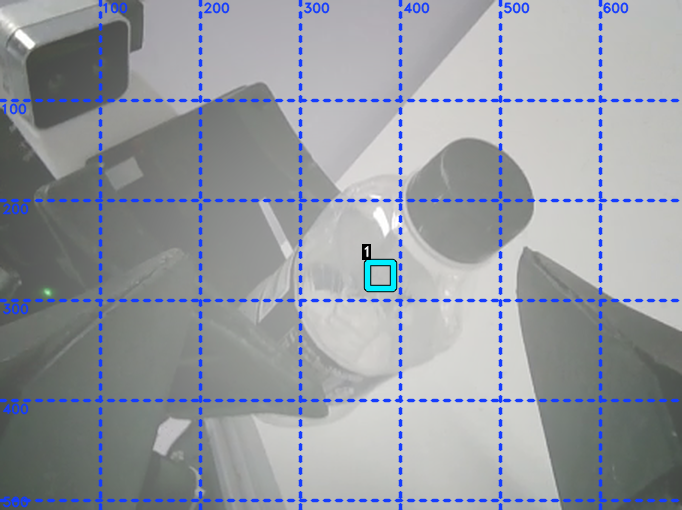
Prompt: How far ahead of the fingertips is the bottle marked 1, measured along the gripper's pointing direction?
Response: About 0.010 m along the axis.

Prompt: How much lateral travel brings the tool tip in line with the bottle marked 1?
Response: I'd say 0.006 m right.

